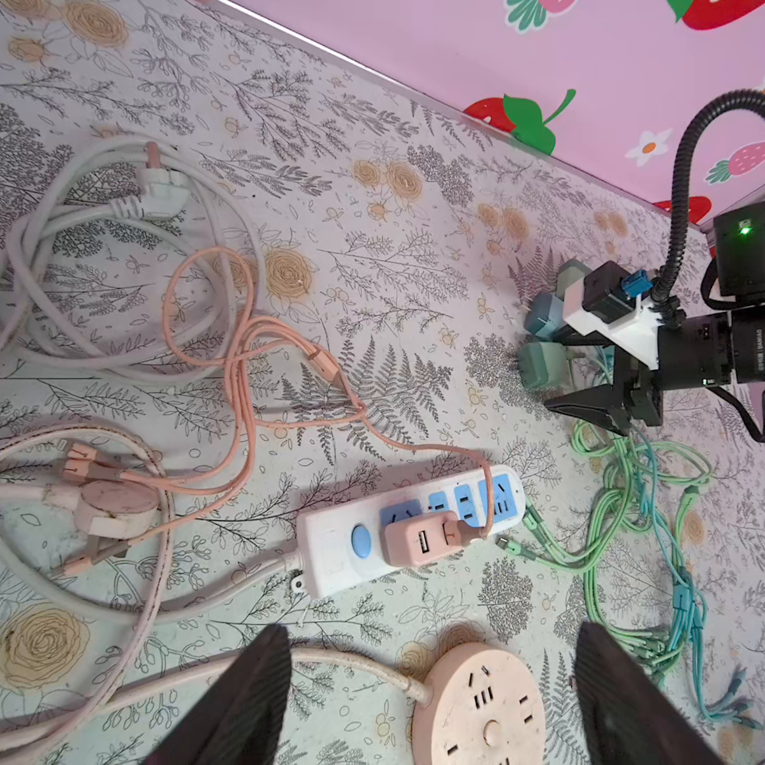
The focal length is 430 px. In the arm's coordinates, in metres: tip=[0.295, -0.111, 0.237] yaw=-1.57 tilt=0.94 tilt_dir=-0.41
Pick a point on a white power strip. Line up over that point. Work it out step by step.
White power strip: pixel (341, 543)
Going straight down, the gripper lands at: (266, 603)
Error right in the image ~ 0.038 m
Error up in the image ~ 0.034 m
Image right, in the arm's axes = (cos(yaw), sin(yaw)) = (cos(-1.57), sin(-1.57)) = (0.001, -1.000)
Image up, in the arm's axes = (-sin(yaw), cos(yaw)) = (1.000, 0.001)
Move = error right * image right + error up * image up = 0.038 * (0.001, -1.000) + 0.034 * (1.000, 0.001) = (0.034, -0.038) m
New position = tip + move = (0.295, -0.111) + (0.034, -0.038) = (0.329, -0.149) m
Distance to move = sqrt(0.034**2 + (-0.038)**2) = 0.051 m
Already lined up (within 0.02 m)? 0.051 >= 0.02, so no
